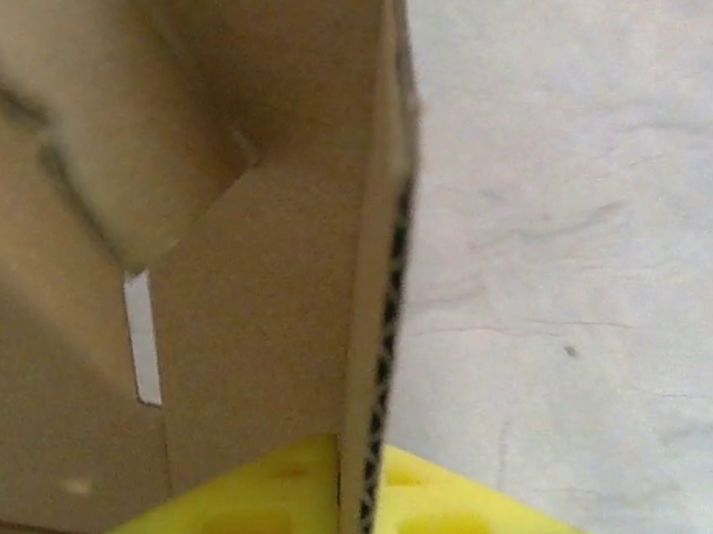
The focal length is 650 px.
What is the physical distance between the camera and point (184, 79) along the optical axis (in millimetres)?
95

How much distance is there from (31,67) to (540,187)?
0.32m

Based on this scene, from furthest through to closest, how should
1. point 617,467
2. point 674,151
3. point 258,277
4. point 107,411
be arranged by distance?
point 674,151
point 617,467
point 107,411
point 258,277

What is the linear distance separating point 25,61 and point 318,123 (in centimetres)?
4.2

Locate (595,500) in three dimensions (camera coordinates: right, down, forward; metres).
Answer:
(0.118, 0.115, 0.328)

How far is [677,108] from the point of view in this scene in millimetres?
389

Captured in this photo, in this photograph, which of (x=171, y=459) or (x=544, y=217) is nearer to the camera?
(x=171, y=459)

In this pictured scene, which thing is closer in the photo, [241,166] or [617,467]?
[241,166]

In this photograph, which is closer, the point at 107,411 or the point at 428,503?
the point at 428,503

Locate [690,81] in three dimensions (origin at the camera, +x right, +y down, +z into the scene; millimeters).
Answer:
(205, -114, 395)

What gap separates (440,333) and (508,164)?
0.11 metres

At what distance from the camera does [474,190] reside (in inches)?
14.12

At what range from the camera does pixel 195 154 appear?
0.10 m

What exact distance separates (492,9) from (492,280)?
17.1 cm

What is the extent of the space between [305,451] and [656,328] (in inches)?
12.43

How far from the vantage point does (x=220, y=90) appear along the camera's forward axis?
96 millimetres

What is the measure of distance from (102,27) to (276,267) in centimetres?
4.8

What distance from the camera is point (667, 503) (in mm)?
332

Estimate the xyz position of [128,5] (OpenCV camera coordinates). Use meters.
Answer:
(-0.032, -0.037, 0.088)

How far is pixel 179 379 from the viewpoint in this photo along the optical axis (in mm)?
133

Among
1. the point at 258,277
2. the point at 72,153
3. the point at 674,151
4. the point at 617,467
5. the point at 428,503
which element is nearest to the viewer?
the point at 428,503

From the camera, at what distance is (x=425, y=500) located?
7.4cm

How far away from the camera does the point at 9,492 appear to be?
15.8 centimetres
